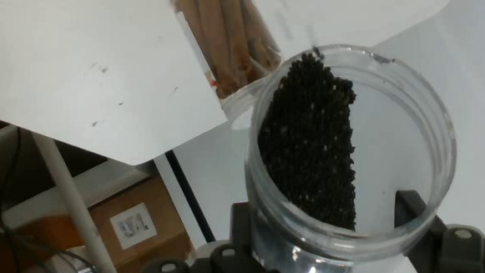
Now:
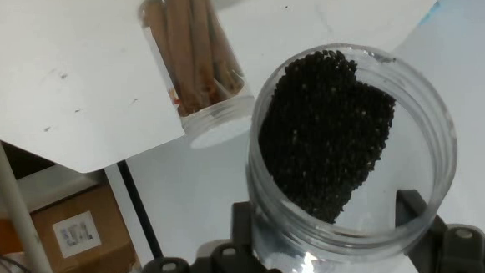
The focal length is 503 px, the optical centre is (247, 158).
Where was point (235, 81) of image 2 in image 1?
[272, 57]
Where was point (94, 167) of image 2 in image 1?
[143, 159]
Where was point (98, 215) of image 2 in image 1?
[152, 206]
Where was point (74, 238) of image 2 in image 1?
[131, 229]
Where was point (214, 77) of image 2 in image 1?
[250, 55]
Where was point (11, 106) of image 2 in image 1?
[56, 103]
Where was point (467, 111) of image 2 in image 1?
out of view
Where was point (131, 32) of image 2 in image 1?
[164, 18]
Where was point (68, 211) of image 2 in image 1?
[123, 204]
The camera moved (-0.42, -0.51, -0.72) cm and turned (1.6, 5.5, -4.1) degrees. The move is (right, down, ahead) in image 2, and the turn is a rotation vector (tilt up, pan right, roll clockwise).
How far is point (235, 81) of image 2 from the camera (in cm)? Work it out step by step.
Same point in image 1: (272, 57)
Lens distortion: small
Corrected for the turn = (272, 57) rotated by (-1.6, -5.5, 4.1) degrees = (230, 72)
Disparity in y = 72 - 81 = -9 px, too small to triangulate
Depth ≈ 39.6 cm
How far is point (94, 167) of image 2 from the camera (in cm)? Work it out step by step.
Same point in image 1: (143, 159)
Lens distortion: small
Corrected for the turn = (143, 159) rotated by (-1.6, -5.5, 4.1) degrees = (91, 164)
Disparity in x = 91 - 94 = -3 px, too small to triangulate
Depth ≈ 82.7 cm
